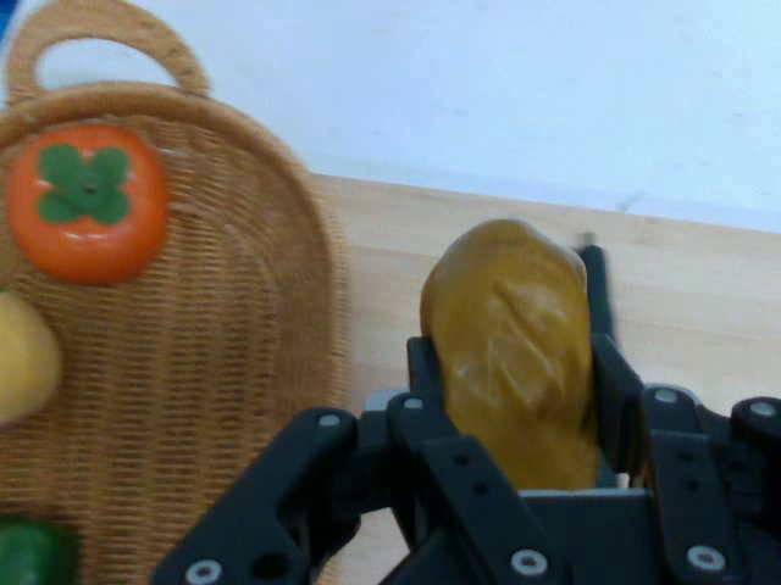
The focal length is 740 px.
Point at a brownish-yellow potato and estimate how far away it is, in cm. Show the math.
Position in the image: (513, 354)
Edge pixels: (439, 361), (590, 350)
Size in the image = √((590 - 439)² + (361 - 350)²) = 151 px
Real size ≈ 3.7 cm
Distance from the camera = focal length · real size / size in the image = 740 · 3.7 / 151 = 18.1 cm
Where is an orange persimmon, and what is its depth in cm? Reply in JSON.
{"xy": [86, 201], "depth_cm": 38.9}
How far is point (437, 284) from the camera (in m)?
0.198
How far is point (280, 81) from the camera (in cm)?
50.2
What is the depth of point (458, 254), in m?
0.202
